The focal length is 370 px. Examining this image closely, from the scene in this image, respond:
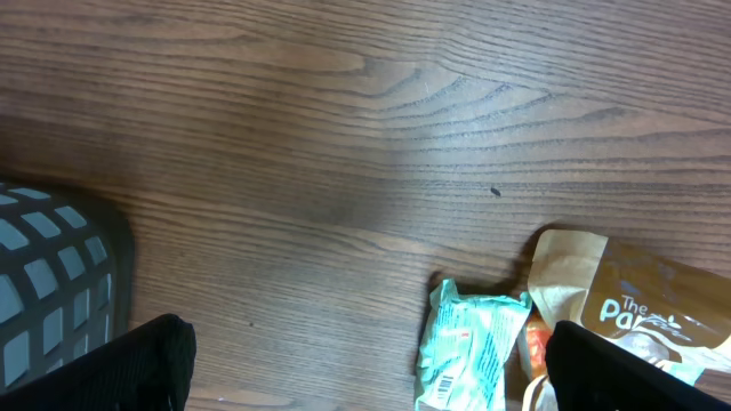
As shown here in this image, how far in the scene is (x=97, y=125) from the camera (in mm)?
267

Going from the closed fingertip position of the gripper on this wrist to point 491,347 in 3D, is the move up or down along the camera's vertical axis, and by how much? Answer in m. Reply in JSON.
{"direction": "down", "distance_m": 0.070}

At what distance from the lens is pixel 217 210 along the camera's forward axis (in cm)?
28.1

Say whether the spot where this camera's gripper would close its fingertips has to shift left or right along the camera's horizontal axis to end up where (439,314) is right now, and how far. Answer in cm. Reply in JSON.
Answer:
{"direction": "right", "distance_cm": 5.3}

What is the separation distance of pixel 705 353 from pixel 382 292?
200mm

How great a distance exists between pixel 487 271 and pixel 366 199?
0.362 ft

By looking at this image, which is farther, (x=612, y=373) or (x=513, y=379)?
(x=513, y=379)

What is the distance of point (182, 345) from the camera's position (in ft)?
0.315

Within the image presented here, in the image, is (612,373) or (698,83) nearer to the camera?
(612,373)

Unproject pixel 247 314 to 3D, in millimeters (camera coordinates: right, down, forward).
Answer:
(-97, 88, 301)

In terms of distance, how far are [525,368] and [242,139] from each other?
27.4 cm

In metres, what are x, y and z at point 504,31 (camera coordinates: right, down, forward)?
(0.093, -0.119, 0.250)

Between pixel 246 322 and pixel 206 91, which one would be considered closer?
pixel 206 91

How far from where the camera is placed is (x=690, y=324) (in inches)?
8.08

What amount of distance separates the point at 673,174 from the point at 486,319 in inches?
6.91

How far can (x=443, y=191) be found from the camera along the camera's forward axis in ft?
0.903

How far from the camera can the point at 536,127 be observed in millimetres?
264

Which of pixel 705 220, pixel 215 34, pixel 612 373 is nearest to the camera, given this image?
pixel 612 373

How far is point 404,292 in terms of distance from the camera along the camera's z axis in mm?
295

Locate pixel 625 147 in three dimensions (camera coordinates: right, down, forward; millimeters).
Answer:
(187, -43, 267)

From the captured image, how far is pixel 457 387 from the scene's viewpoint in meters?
0.287

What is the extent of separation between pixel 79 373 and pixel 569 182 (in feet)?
0.961

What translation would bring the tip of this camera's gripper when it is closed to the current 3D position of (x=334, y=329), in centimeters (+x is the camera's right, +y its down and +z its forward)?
(-2.6, 6.7, 20.7)

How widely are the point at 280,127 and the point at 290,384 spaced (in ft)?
0.704

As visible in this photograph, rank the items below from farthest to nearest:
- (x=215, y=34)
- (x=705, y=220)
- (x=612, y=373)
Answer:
(x=705, y=220) > (x=215, y=34) > (x=612, y=373)

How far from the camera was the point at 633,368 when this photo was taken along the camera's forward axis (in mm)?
68

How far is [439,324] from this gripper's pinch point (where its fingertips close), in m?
0.189
